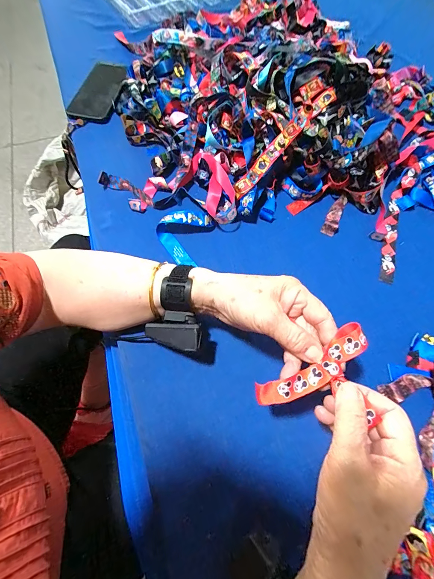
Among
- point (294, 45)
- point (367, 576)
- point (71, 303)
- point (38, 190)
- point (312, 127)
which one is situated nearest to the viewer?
point (367, 576)

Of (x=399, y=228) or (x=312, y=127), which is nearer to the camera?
(x=312, y=127)

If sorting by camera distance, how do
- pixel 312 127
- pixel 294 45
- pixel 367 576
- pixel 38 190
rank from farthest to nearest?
1. pixel 38 190
2. pixel 294 45
3. pixel 312 127
4. pixel 367 576

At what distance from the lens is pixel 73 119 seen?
19.30 inches

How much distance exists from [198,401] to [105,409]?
20.27 inches

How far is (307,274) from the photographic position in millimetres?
416

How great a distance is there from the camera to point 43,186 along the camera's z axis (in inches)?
36.57

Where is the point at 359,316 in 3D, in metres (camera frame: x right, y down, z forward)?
(0.197, 0.036, 0.388)

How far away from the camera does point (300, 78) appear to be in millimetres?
391

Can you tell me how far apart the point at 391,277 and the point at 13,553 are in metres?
0.482

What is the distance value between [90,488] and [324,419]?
0.327m

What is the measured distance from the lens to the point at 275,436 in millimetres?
324

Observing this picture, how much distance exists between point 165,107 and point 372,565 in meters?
0.569

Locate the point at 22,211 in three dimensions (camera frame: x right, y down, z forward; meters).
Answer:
(-0.876, -0.353, 1.243)

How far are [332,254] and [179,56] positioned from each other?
18.12 inches

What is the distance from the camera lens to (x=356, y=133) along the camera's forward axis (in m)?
0.394

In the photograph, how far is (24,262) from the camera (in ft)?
1.050

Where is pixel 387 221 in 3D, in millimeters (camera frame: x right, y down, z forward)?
(264, -106, 424)

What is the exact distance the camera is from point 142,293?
0.315 meters

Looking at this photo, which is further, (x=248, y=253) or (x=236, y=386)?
(x=248, y=253)

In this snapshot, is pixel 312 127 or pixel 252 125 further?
pixel 252 125

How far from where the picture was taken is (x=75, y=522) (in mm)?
373

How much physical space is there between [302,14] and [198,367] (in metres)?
0.771
